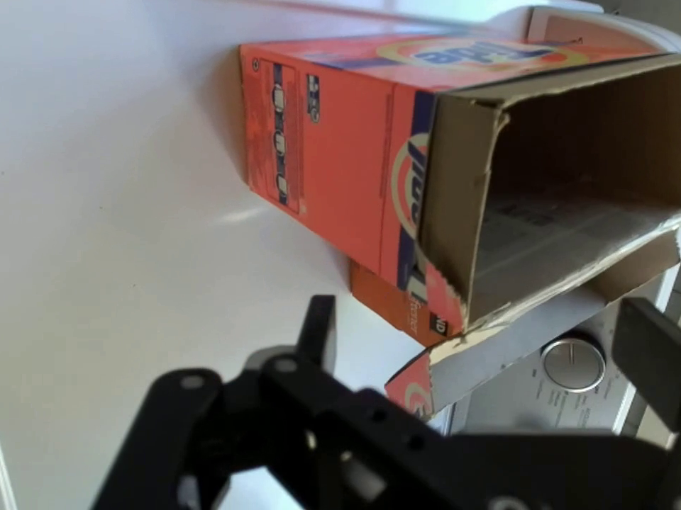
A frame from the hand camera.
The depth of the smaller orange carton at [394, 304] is 0.42 meters.
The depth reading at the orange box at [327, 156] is 0.29 meters.
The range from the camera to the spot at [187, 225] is 0.37 meters.
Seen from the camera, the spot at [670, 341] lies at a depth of 0.12 meters.
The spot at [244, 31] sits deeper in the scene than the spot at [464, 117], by 0.14 meters.
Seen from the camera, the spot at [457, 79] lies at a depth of 0.23 meters.
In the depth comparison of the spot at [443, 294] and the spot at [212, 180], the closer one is the spot at [443, 294].
